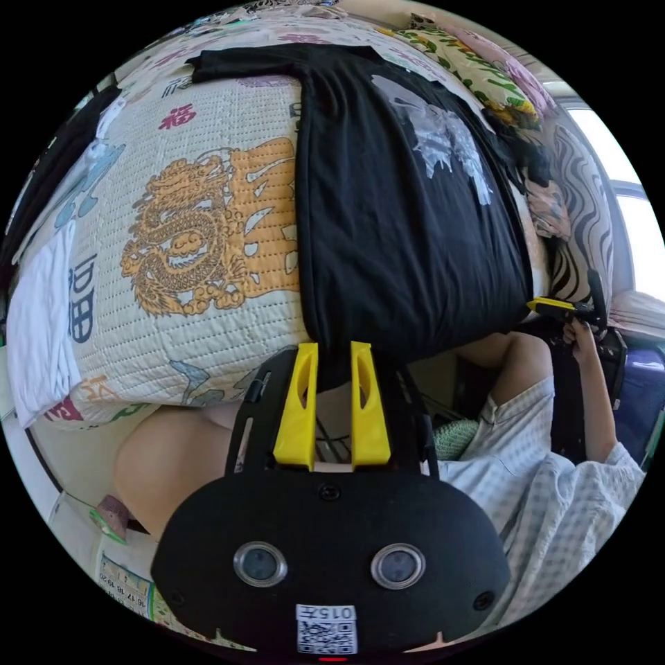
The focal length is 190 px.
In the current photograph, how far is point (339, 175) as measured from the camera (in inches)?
6.56

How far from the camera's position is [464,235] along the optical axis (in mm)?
239

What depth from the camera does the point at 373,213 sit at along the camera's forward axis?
7.26 inches

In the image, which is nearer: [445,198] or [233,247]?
[233,247]

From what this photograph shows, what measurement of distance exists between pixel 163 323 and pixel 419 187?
331 millimetres

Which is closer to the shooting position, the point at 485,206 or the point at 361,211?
the point at 361,211

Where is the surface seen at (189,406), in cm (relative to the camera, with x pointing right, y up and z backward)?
(-19.3, -8.8, -20.4)

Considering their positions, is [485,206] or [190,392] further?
[485,206]

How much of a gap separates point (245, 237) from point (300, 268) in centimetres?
6.5

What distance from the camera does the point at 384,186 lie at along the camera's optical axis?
18.6 cm

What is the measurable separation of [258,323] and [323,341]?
0.214 ft

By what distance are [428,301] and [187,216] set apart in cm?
28.2

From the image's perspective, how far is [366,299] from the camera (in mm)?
192

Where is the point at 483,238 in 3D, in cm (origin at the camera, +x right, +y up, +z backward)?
(25.9, 17.9, -26.1)

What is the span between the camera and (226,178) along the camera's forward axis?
0.145 meters

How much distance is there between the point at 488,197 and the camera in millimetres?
262

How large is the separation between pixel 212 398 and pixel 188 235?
0.183m

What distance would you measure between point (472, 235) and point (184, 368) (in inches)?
17.09

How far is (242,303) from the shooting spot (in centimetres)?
16.6

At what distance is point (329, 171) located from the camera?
0.163 metres

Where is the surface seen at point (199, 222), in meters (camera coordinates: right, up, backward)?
(-0.136, 0.116, -0.144)
